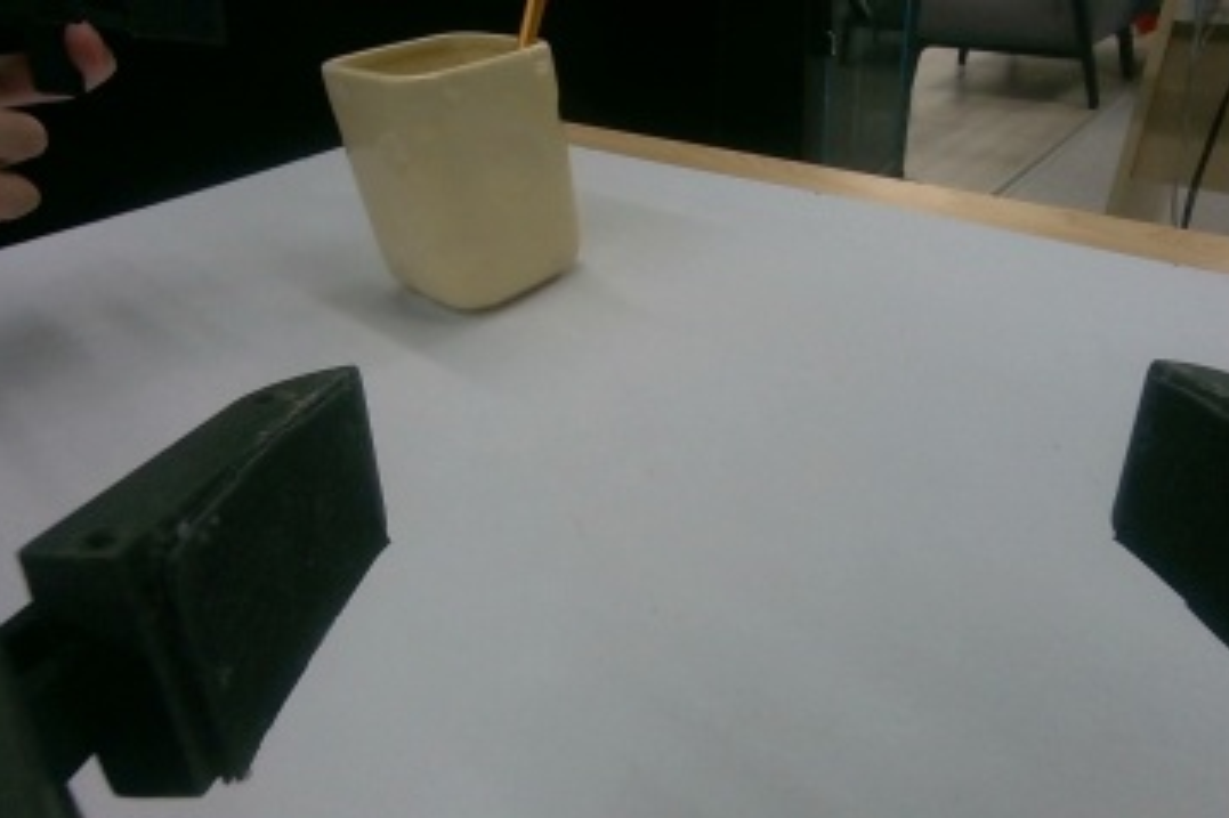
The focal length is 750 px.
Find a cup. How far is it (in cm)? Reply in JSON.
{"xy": [460, 162], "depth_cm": 32.0}
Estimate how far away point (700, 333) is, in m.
0.340
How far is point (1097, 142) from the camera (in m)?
2.636
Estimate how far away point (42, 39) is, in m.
0.301
